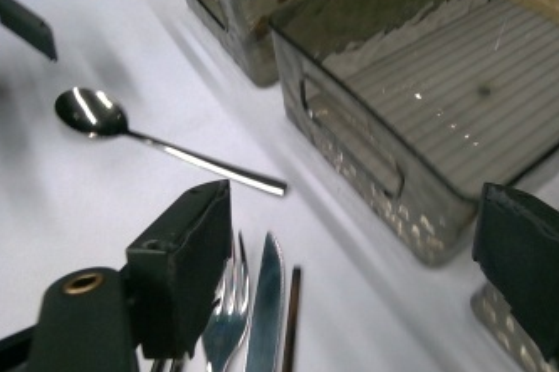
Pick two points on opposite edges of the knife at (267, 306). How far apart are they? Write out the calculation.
Physical size ≈ 1.5 cm
Opposite edges: (253, 304), (281, 308)
Size in pixels = √((281 - 253)² + (308 - 304)²) = 28 px
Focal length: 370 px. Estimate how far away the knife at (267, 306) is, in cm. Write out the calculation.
Distance = focal length · physical size / size in pixels = 370 · 1.5 / 28 = 19.8 cm
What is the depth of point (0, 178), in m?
0.25
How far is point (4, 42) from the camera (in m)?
0.34
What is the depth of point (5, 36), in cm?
34.1
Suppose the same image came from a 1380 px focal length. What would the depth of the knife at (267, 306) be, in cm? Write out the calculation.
Distance = focal length · physical size / size in pixels = 1380 · 1.5 / 28 = 73.9 cm
